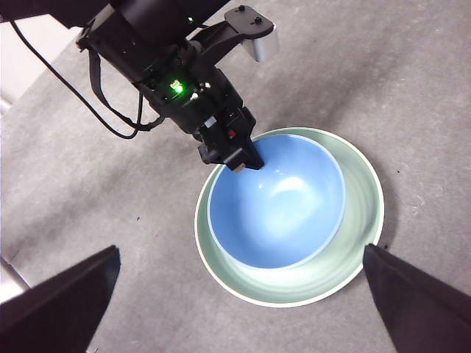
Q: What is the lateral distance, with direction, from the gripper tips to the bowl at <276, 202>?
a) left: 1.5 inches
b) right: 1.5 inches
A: b)
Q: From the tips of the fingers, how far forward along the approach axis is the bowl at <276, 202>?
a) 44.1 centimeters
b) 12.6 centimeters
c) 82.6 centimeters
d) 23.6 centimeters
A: d)
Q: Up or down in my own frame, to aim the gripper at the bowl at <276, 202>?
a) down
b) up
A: a)
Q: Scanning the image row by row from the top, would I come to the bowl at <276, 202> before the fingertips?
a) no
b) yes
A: b)
